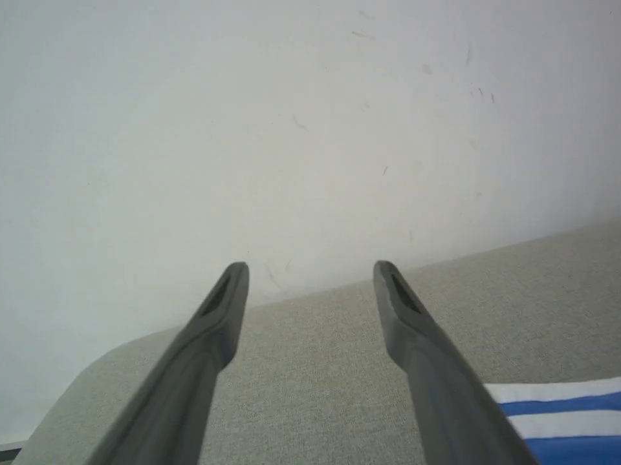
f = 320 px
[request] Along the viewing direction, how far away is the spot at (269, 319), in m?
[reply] 0.433 m.
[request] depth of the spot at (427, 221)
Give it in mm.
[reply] 558 mm.
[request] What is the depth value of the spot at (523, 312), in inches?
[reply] 11.6 in.
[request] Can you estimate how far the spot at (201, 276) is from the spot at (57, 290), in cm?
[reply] 26.7 cm.
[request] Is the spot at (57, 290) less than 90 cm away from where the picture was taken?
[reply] Yes.
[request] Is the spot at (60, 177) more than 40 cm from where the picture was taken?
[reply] Yes.
